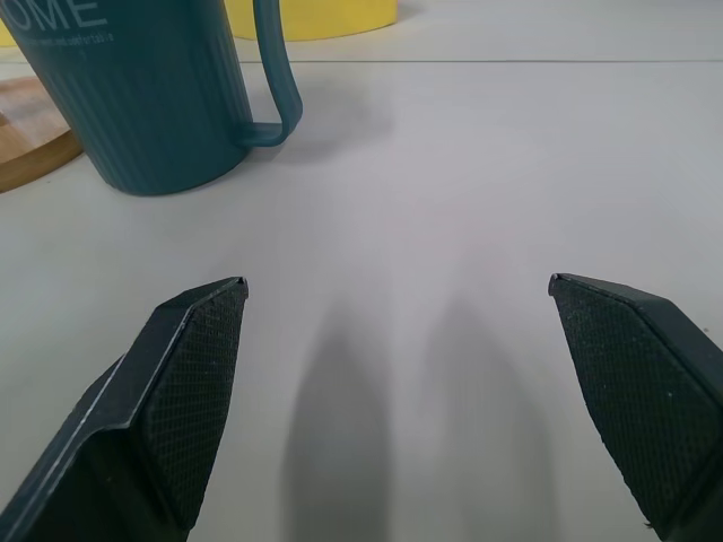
> Pixel x=349, y=84 is it farther from camera than pixel x=90, y=108? Return a boolean.
True
> Could you estimate how much farther pixel x=391, y=352 is from the camera than pixel x=430, y=456 in cm? Number only.
2.2
> Give me the depth of pixel x=425, y=517. In cm, please. Number only.
10.1
> Let me know the depth of pixel x=78, y=114. In cm, please. Number only.
17.5
> Distance of pixel x=425, y=517 relative to pixel x=78, y=114 in cm? Number only.
18.8
> how far away is pixel x=388, y=302 from the camera in this shot
In cm, please. Number only.
14.7
